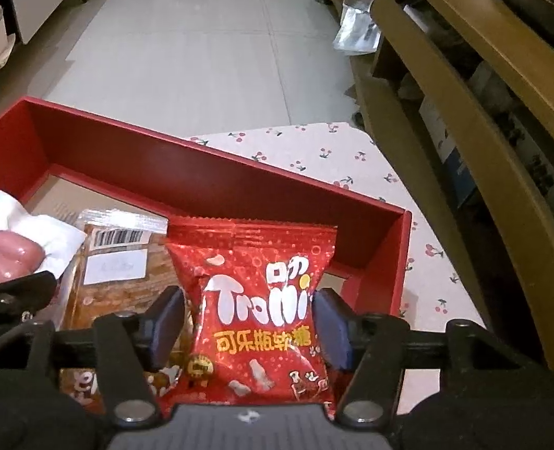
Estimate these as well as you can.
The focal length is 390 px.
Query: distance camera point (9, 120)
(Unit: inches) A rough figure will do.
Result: approximately 9 inches
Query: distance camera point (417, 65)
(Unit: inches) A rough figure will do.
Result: approximately 19 inches
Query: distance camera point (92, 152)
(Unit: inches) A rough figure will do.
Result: approximately 10 inches
